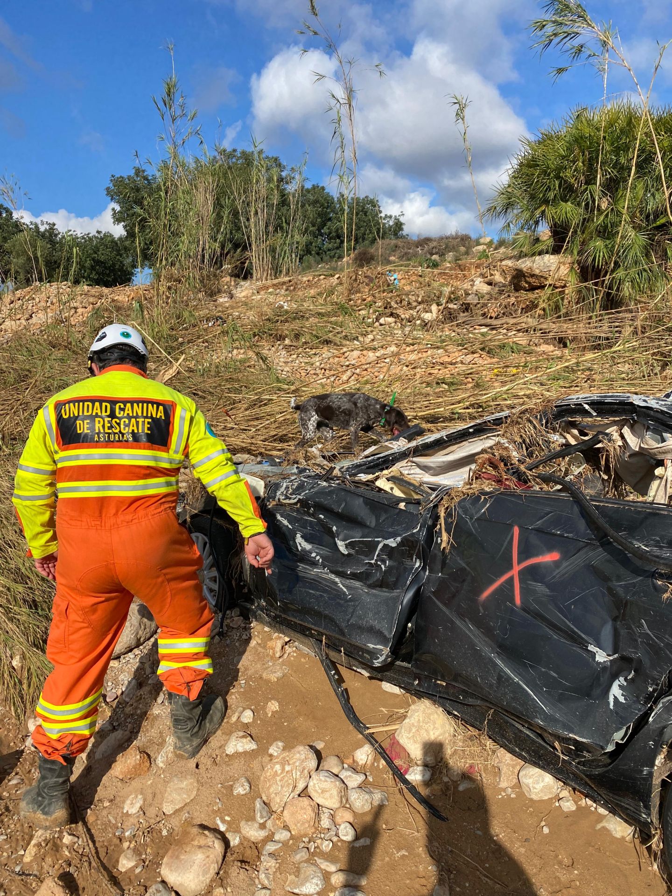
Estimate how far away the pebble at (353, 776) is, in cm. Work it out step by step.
Endpoints: (341, 770), (361, 784)
True size ≈ 9.8 cm
Size in pixels = √((361 − 341)² + (784 − 770)²) = 24 px
Focal length ≈ 570 px
Distance = focal length × true size / size in pixels = 570 × 9.8 / 24 = 232.8 cm
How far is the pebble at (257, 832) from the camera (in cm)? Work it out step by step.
Endpoints: (241, 821), (267, 836)
True size ≈ 11.1 cm
Size in pixels = √((267 − 241)² + (836 − 821)²) = 30 px
Distance = focal length × true size / size in pixels = 570 × 11.1 / 30 = 210.9 cm
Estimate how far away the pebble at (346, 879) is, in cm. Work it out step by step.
Endpoints: (330, 879), (366, 878)
True size ≈ 12.1 cm
Size in pixels = √((366 − 330)² + (879 − 878)²) = 36 px
Distance = focal length × true size / size in pixels = 570 × 12.1 / 36 = 191.6 cm
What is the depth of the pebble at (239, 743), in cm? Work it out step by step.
Endpoints: (225, 747), (257, 747)
True size ≈ 14.2 cm
Size in pixels = 257 − 225 = 32 px
Distance = focal length × true size / size in pixels = 570 × 14.2 / 32 = 252.9 cm
